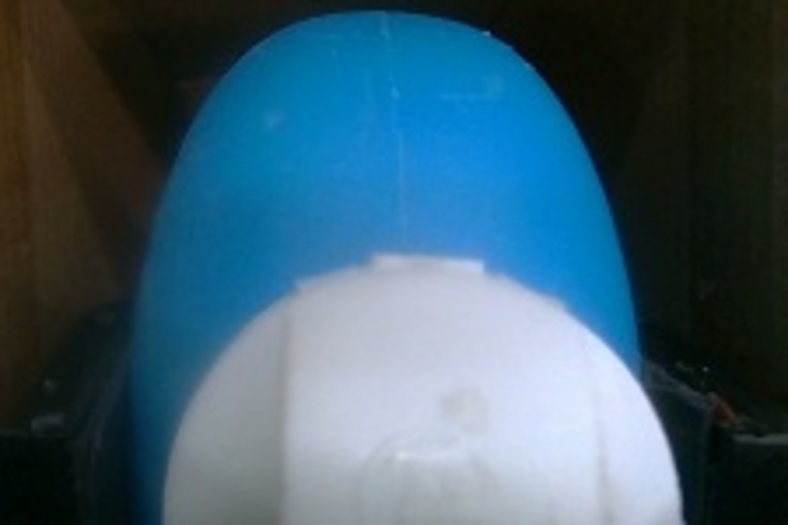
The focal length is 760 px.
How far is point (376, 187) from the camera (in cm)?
7.1
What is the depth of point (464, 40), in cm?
8.3
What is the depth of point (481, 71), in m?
0.080
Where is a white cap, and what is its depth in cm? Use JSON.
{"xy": [425, 519], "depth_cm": 5.5}
